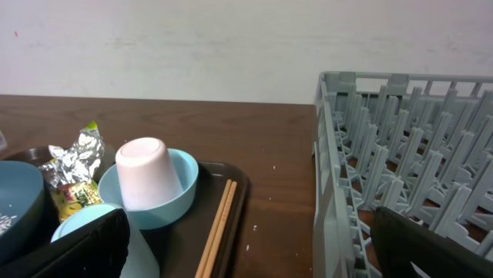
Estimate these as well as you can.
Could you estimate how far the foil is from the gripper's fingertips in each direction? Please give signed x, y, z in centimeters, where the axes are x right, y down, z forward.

[-23.9, 0.5, 25.1]

